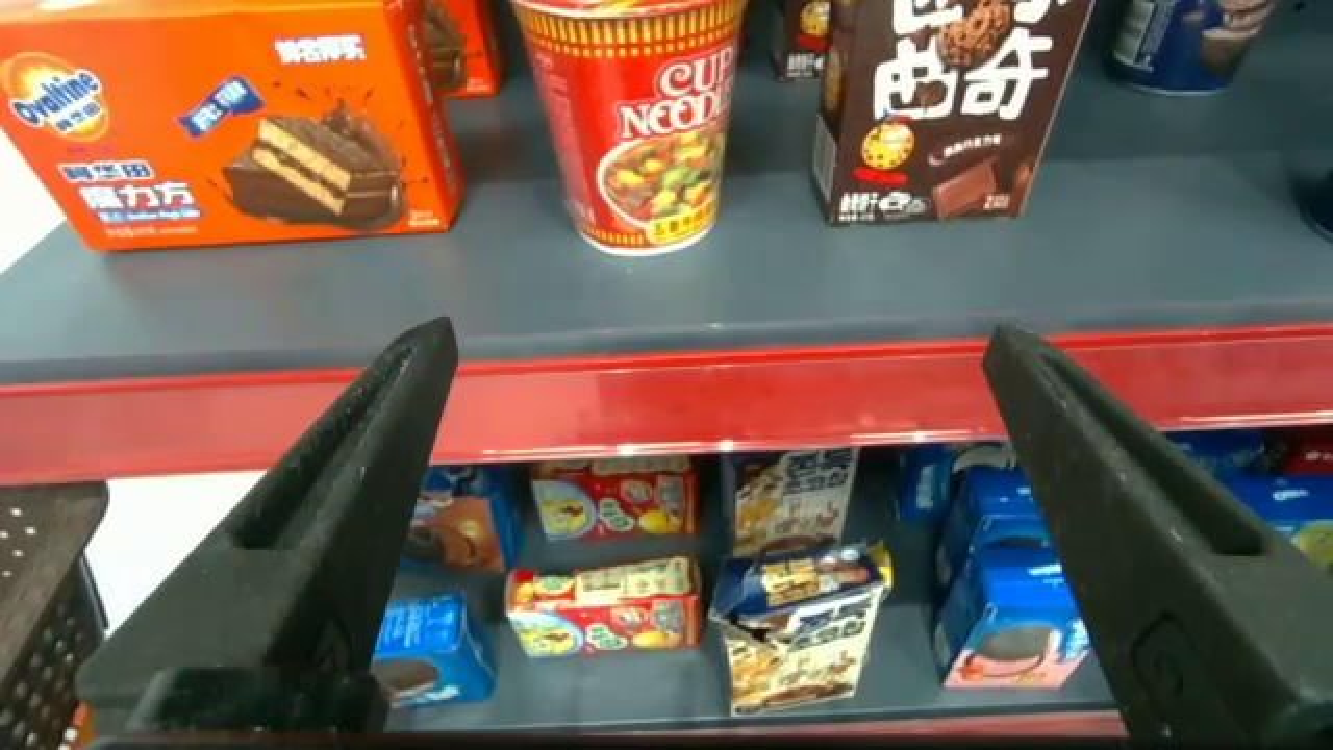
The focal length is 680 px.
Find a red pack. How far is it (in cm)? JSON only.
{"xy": [605, 496], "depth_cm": 66.9}
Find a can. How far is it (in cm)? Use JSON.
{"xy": [1188, 38], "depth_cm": 38.8}
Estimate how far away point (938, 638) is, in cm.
59.5
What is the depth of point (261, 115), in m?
0.28
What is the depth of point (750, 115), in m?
0.41
